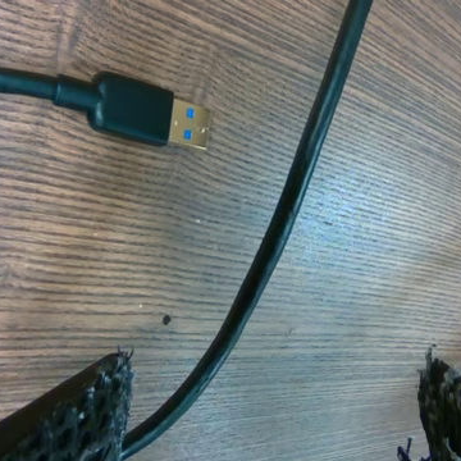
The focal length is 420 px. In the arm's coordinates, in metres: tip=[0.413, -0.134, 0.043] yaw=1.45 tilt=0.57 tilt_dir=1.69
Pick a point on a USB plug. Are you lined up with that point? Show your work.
USB plug: at (147, 122)
Going straight down, the gripper lands at: (190, 284)
Offset right in the picture: about -0.013 m
Offset up in the picture: about 0.055 m
Picture right, in the arm's axes = (cos(yaw), sin(yaw)) = (cos(1.45), sin(1.45)) = (0.121, 0.993)
Picture up, in the arm's axes = (-sin(yaw), cos(yaw)) = (-0.993, 0.121)
Move = offset right * picture right + offset up * picture up = -0.013 * (0.121, 0.993) + 0.055 * (-0.993, 0.121) = (-0.056, -0.006) m
New position = tip + move = (0.413, -0.134) + (-0.056, -0.006) = (0.357, -0.140) m
Distance to move = sqrt((-0.056)^2 + (-0.006)^2) = 0.056 m
Lined up (within 0.02 m)? 0.056 >= 0.02, so no
